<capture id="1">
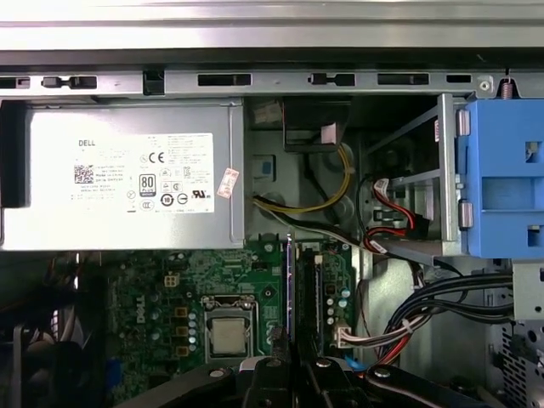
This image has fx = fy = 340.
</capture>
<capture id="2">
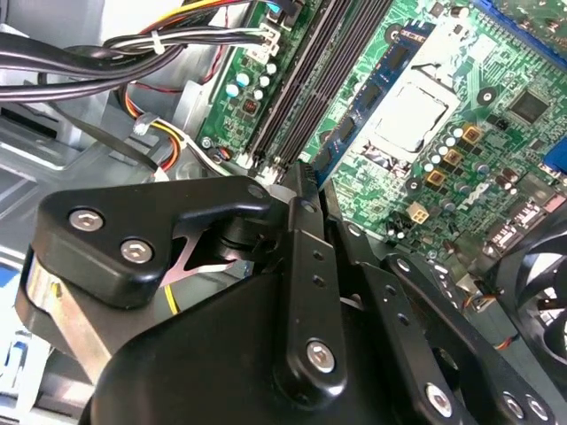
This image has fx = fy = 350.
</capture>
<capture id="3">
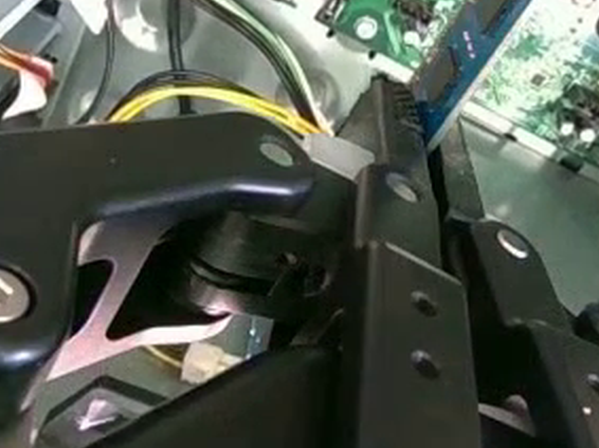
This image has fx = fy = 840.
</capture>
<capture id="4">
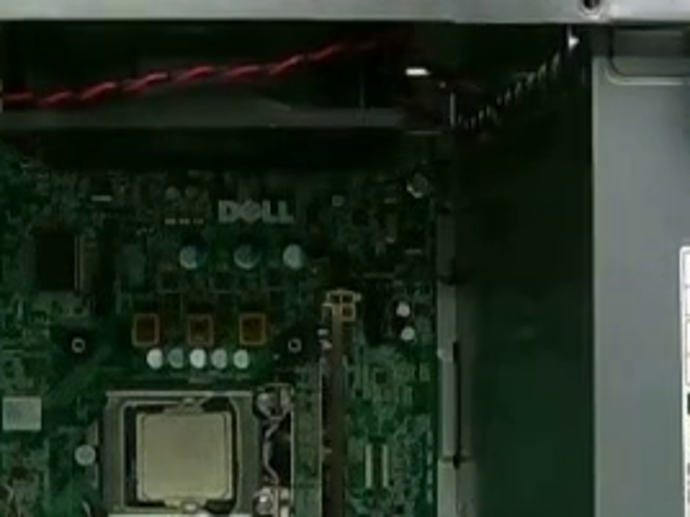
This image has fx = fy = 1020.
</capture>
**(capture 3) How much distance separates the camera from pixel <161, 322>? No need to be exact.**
Approximately 0.11 m.

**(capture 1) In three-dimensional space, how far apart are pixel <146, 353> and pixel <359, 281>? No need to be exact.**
Approximately 0.22 m.

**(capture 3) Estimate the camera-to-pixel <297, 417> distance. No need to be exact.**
Approximately 0.08 m.

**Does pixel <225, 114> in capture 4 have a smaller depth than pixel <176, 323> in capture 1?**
Yes.

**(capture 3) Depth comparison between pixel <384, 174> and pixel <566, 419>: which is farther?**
Pixel <384, 174>.

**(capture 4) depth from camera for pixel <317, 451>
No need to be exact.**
Approximately 0.36 m.

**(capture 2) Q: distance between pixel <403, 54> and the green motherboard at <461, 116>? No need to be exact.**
Approximately 0.12 m.

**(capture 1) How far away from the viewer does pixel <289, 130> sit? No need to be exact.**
Approximately 0.18 m.

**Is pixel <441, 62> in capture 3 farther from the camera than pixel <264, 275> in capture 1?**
No.

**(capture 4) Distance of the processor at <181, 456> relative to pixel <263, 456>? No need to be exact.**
Approximately 0.03 m.

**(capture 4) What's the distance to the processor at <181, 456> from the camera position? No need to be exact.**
Approximately 0.35 m.

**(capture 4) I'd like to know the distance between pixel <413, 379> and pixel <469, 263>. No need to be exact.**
Approximately 0.05 m.

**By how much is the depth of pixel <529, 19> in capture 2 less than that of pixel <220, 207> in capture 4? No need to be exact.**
0.18 m.

